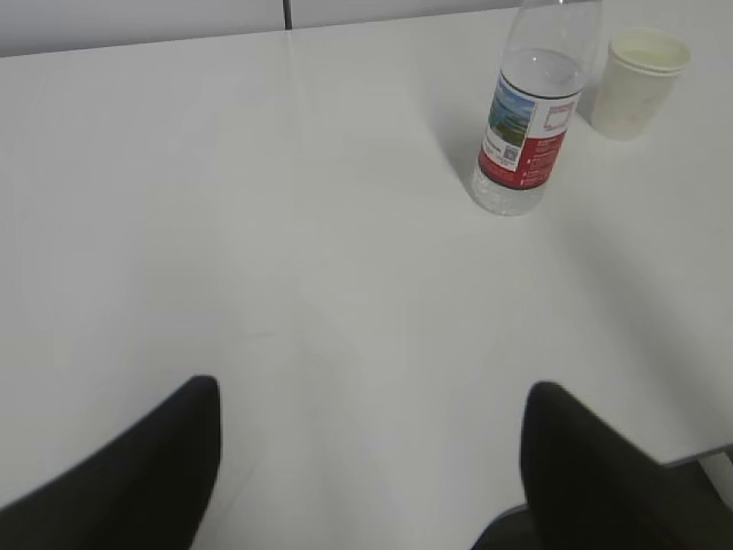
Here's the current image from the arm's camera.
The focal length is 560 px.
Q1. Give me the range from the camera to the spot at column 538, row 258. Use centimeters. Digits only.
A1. 45.0

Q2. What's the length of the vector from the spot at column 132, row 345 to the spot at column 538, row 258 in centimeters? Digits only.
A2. 30.9

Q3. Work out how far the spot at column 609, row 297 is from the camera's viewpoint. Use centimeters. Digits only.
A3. 42.5

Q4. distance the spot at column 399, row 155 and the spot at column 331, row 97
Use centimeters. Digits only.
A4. 11.5

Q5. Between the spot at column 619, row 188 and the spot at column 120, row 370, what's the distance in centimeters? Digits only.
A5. 43.4

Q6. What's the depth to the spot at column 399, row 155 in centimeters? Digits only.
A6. 53.4

